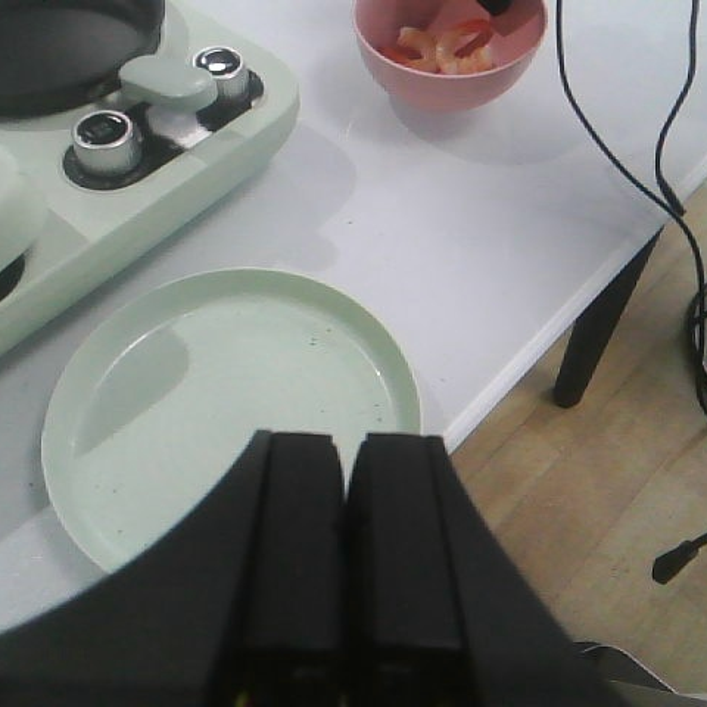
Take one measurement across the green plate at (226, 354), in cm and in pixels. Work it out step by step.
Actual size ~ 18.2 cm
Edges: (43, 465), (384, 330)
Size in pixels = sqrt((384 - 43)**2 + (465 - 330)**2) = 367 px
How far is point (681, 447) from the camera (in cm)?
131.0
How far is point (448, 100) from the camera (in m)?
0.471
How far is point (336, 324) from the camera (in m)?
0.410
